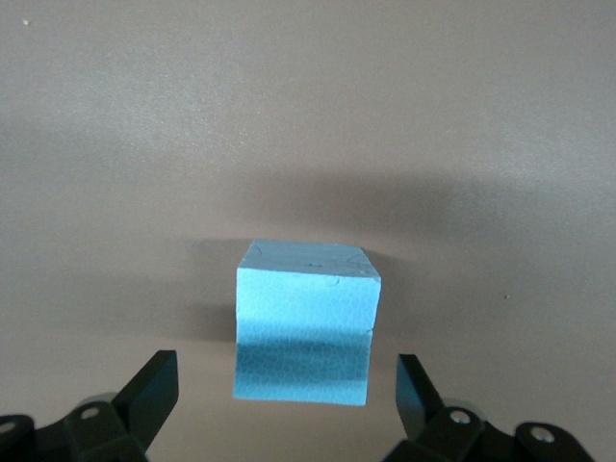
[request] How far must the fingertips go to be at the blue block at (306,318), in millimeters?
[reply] The gap is 30 mm.
